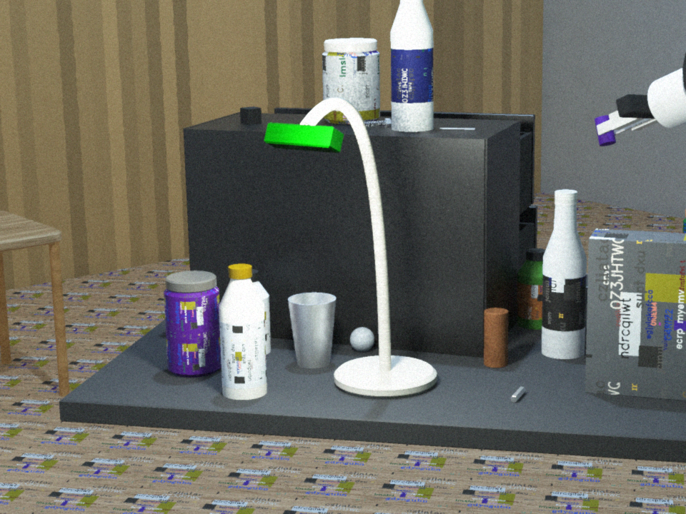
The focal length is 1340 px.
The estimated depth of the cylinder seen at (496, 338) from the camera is 1.82 m.
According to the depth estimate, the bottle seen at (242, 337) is 1.70 m from the camera.
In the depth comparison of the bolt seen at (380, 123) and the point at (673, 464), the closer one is the bolt seen at (380, 123).
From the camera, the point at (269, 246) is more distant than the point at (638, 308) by 0.28 m.
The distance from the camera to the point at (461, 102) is 6.03 m.
